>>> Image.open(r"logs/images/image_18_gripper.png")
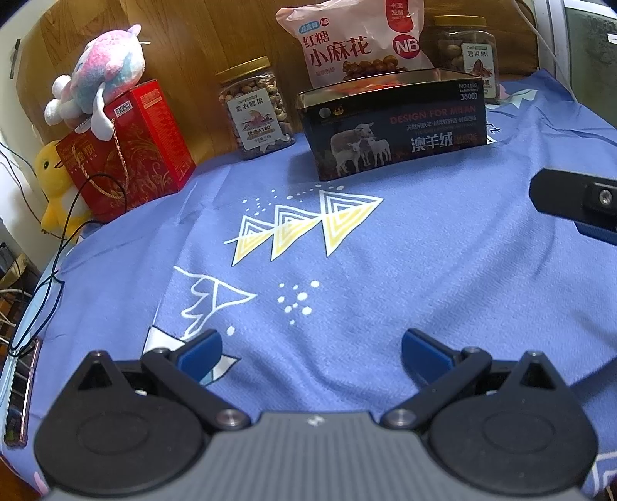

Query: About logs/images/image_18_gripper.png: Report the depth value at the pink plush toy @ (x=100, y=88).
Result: Around 10.4 inches.
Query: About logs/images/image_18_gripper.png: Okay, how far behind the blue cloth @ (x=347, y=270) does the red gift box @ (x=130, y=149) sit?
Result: Around 6.4 inches.
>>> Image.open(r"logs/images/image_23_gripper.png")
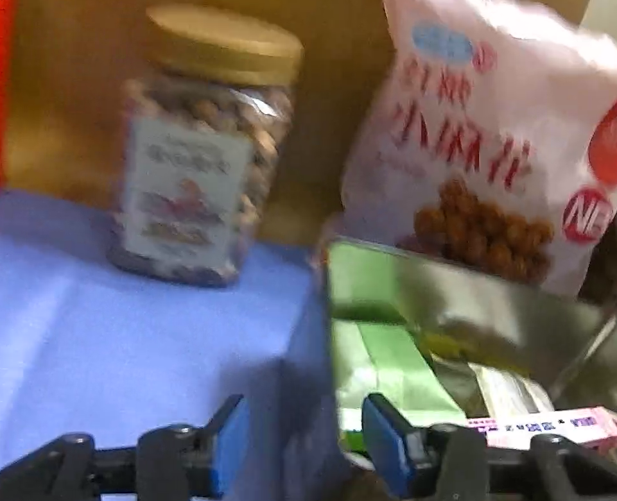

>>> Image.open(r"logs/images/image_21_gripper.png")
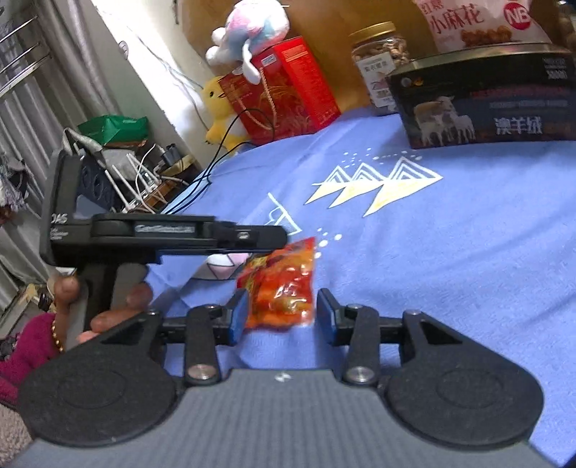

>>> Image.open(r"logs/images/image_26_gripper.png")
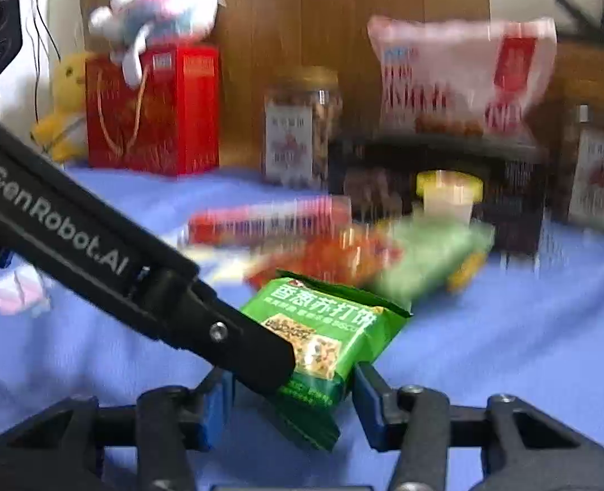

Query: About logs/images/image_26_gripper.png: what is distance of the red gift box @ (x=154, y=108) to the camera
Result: Around 21.2 inches.
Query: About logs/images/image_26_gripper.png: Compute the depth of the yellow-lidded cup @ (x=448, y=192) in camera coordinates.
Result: Around 10.4 inches.
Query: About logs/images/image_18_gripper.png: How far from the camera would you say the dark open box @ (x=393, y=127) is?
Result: Around 10.0 inches.
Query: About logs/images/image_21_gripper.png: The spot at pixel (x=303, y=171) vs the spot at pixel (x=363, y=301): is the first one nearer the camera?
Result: No.
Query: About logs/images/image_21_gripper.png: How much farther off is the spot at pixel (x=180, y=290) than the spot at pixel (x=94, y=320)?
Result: Around 5.2 inches.
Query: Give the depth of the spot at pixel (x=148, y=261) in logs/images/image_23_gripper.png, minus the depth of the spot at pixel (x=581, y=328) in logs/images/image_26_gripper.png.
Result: 2.6 inches.
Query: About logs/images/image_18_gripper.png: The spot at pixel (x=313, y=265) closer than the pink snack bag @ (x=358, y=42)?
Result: Yes.
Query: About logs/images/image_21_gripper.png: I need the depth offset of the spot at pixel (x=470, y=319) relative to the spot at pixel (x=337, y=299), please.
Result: Around -2.4 inches.
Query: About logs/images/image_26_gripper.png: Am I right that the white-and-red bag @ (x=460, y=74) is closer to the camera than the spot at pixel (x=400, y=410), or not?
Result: No.
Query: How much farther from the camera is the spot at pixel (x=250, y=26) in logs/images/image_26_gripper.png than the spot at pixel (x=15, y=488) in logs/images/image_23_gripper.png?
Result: 20.1 inches.
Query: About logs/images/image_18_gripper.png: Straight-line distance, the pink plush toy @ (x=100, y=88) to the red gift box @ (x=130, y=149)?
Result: Around 4.7 inches.
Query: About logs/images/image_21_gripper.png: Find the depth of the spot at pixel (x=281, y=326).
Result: Around 6.3 inches.
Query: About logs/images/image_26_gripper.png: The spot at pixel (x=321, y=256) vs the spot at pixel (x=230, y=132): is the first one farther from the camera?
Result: No.
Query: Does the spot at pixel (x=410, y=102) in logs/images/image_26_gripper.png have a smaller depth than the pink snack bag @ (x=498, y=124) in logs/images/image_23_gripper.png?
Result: No.
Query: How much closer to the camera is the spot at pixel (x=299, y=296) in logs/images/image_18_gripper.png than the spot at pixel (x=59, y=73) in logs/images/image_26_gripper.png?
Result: 16.2 inches.
